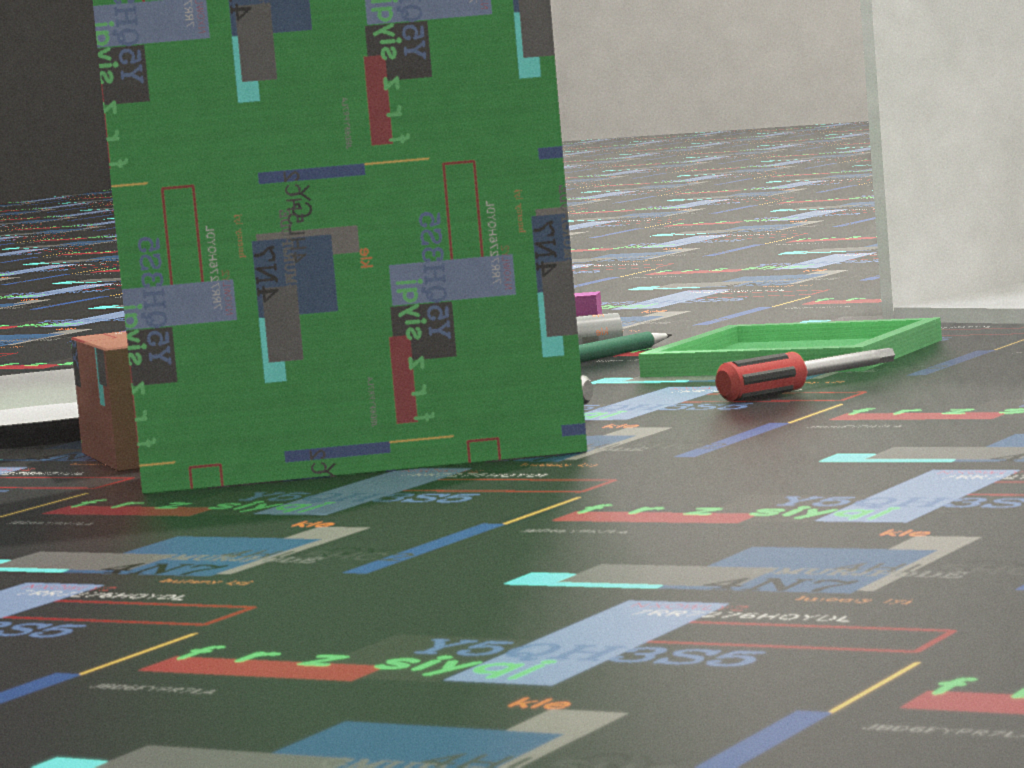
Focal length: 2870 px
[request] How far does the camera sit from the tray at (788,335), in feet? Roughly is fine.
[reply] 5
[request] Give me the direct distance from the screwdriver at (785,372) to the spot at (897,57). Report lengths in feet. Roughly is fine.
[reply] 1
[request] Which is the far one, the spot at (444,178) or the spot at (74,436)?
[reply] spot at (74,436)
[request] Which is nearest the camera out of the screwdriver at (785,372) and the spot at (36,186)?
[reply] screwdriver at (785,372)
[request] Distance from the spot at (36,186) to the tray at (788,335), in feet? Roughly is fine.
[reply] 11
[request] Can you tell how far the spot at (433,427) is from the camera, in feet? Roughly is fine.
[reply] 4
